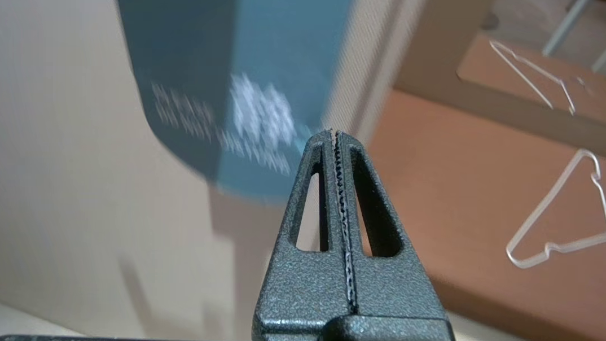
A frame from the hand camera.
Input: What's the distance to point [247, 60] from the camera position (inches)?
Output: 5.1 inches.
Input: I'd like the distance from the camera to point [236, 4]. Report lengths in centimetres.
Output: 11.8 centimetres.
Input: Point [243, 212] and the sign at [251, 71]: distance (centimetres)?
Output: 17.8 centimetres.
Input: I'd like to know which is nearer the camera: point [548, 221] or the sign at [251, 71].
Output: The sign at [251, 71].
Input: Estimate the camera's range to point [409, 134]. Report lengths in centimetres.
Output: 74.3 centimetres.
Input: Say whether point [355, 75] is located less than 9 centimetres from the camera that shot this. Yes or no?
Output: No.
